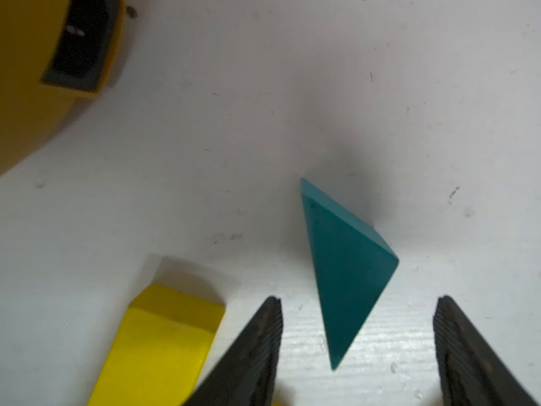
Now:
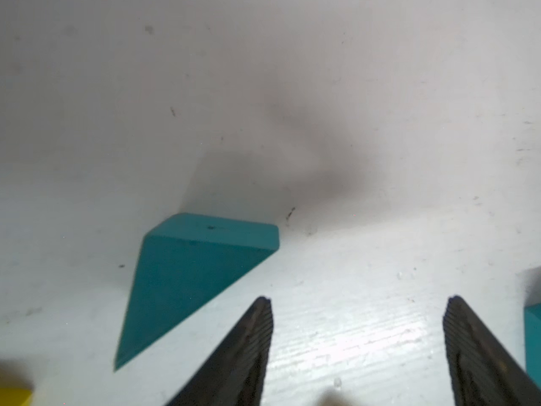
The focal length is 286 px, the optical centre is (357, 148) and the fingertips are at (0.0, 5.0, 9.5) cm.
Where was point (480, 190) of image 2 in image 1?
out of view
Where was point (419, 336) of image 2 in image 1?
out of view
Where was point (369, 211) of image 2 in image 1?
[523, 204]
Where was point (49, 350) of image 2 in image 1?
[241, 275]
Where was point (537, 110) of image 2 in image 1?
out of view
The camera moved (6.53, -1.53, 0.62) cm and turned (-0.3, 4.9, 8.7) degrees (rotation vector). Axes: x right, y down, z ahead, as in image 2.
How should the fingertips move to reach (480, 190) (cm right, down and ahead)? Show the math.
Same point in image 1: out of view, so can't triangulate
Estimated depth ≈ 15.5 cm
Right of the camera ≈ 6.7 cm
Down from the camera ≈ 2.1 cm
From the fingertips = (right, down, depth) - fingertips = (6.7, 2.1, 15.5) - (0.0, 5.0, 9.5) = (6.7, -2.9, 6.0) cm
Is that point where the fingertips would close? no
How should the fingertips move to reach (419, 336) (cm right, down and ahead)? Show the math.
Same point in image 1: out of view, so can't triangulate
Estimated depth ≈ 14.7 cm
Right of the camera ≈ 3.2 cm
Down from the camera ≈ 9.1 cm
From the fingertips = (right, down, depth) - fingertips = (3.2, 9.1, 14.7) - (0.0, 5.0, 9.5) = (3.2, 4.1, 5.2) cm
Is that point where the fingertips would close? no
